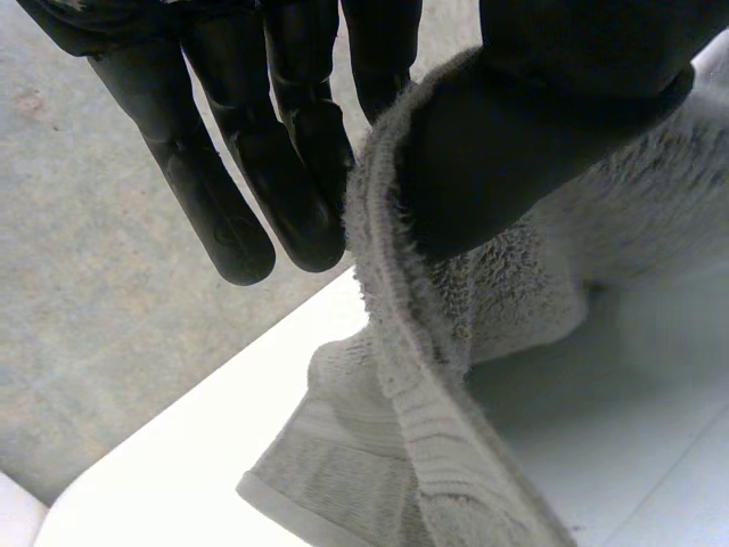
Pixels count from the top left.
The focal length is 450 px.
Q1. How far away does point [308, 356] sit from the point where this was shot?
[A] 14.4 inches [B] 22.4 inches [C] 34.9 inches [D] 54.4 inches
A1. [B]

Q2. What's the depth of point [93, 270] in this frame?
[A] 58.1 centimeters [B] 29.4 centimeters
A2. [A]

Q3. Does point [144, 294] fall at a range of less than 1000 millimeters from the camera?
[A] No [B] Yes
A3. [B]

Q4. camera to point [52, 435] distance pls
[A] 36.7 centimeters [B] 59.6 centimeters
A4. [B]

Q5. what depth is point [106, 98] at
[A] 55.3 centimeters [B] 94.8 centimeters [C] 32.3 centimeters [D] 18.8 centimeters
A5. [A]

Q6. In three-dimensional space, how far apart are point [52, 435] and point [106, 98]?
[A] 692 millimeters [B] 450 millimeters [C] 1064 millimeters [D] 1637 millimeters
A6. [B]

